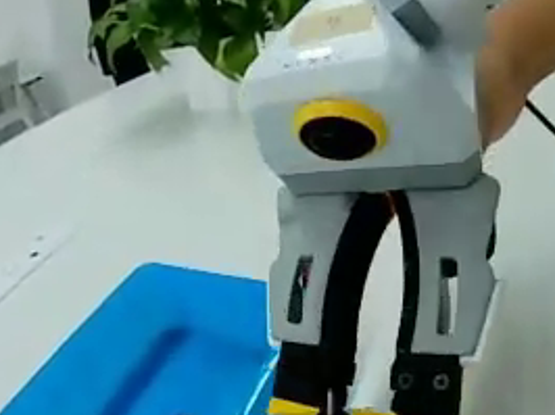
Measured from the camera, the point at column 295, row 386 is 15.2 cm away.
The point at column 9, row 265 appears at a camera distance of 40.3 cm.
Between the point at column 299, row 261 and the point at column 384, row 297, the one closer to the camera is the point at column 299, row 261.
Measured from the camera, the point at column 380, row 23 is 10.9 cm away.
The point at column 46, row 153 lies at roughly 75.6 cm from the camera.
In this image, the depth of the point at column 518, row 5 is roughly 16.9 cm.
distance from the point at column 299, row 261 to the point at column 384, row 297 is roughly 13.9 cm
